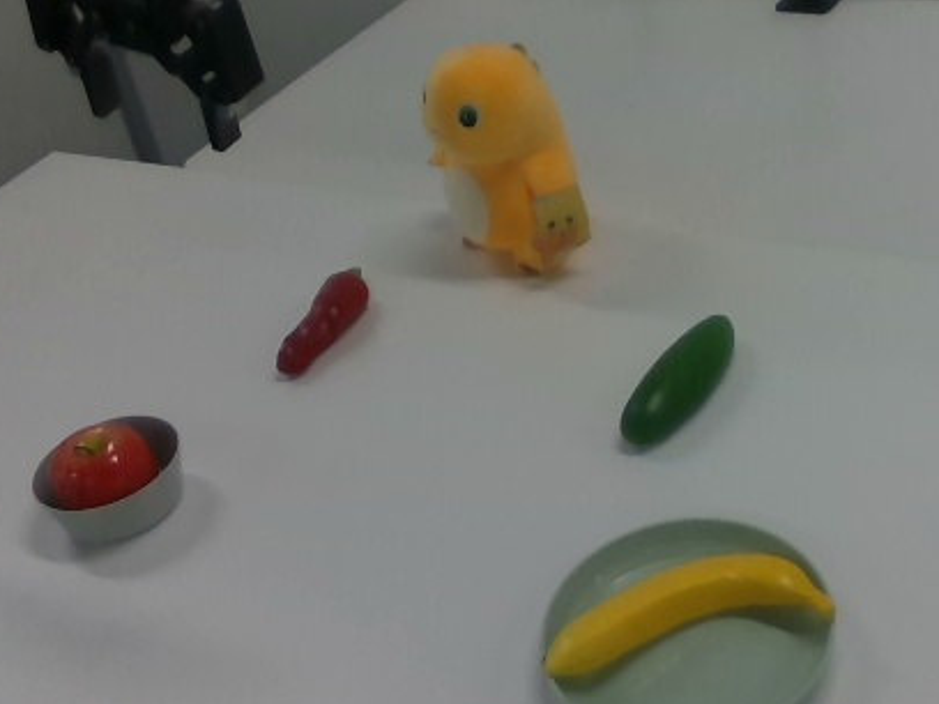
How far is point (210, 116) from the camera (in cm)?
85.1
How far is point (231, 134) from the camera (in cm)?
86.4
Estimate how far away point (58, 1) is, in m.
0.85
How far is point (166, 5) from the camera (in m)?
0.81
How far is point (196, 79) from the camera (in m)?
0.83
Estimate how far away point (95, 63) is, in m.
0.88
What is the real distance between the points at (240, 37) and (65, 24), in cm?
14.1
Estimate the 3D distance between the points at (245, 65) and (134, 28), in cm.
6.5
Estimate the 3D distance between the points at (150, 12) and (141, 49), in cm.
3.3
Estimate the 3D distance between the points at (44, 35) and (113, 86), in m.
0.05
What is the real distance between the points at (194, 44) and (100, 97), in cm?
8.9
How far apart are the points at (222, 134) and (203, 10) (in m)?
0.09
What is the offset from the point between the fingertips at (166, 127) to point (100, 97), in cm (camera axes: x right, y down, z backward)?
-4.3, -1.9, 0.0
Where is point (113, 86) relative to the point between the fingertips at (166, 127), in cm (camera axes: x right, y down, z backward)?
-3.7, -2.8, -0.9
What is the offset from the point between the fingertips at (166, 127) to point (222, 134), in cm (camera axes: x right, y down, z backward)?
4.4, 0.8, 3.0
